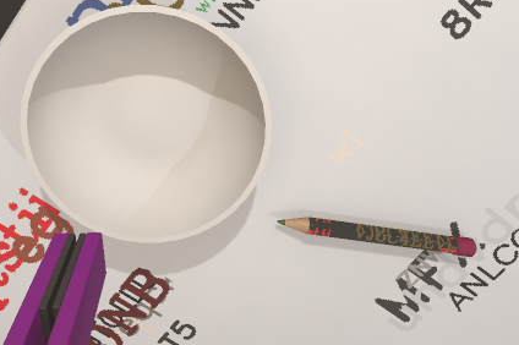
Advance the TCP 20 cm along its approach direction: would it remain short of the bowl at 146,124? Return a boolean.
False
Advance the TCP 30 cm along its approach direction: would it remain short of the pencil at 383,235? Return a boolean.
False
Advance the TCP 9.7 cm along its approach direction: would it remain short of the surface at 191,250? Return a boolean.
True
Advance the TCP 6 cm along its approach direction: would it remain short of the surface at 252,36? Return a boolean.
True
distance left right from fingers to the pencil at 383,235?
0.132 m to the right.
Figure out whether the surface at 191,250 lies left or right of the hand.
Right.
